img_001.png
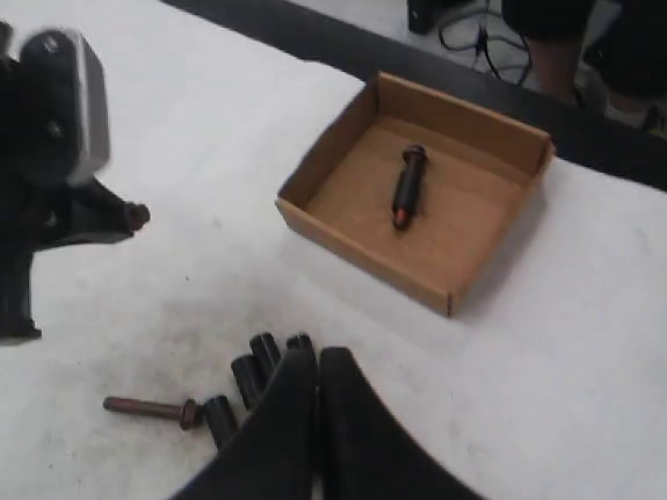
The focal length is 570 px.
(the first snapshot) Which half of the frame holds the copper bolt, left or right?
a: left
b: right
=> a
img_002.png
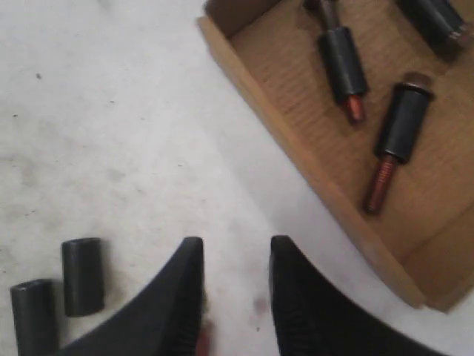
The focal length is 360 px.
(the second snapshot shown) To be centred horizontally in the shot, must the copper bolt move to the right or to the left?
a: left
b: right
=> a
